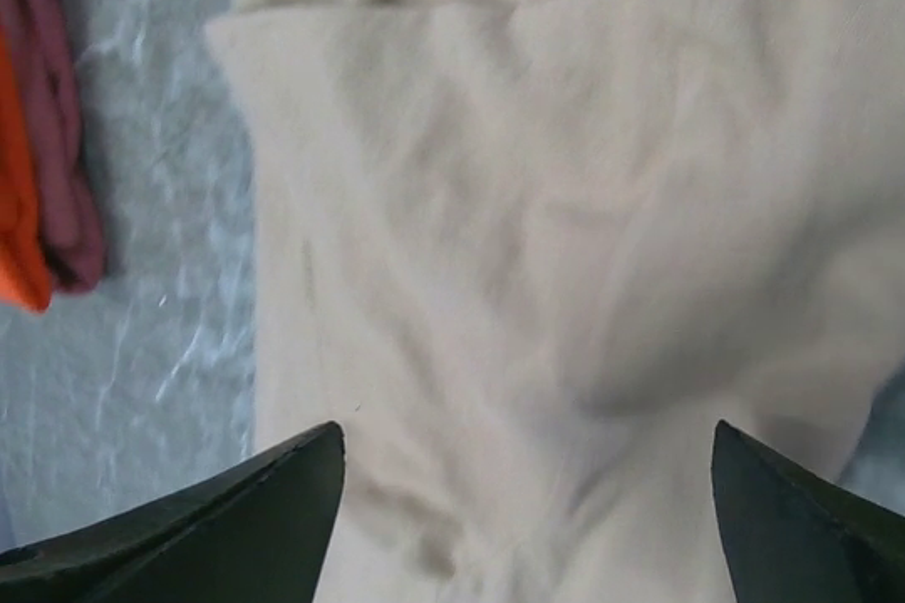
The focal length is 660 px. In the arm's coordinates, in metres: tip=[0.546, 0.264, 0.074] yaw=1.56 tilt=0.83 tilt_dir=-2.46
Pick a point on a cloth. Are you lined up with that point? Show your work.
Cloth: pixel (592, 210)
Where the gripper would land, going straight down: (628, 384)
Gap right in the image: about -0.012 m
Gap up in the image: about 0.048 m
Image right, in the arm's axes = (cos(yaw), sin(yaw)) = (cos(1.56), sin(1.56)) = (0.011, 1.000)
Image up, in the arm's axes = (-sin(yaw), cos(yaw)) = (-1.000, 0.011)
Move = gap right * image right + gap up * image up = -0.012 * (0.011, 1.000) + 0.048 * (-1.000, 0.011) = (-0.048, -0.011) m
New position = tip + move = (0.546, 0.264) + (-0.048, -0.011) = (0.498, 0.253) m
Length of the move = sqrt((-0.048)^2 + (-0.011)^2) = 0.049 m
Lined up (within 0.02 m)? 0.049 >= 0.02, so no
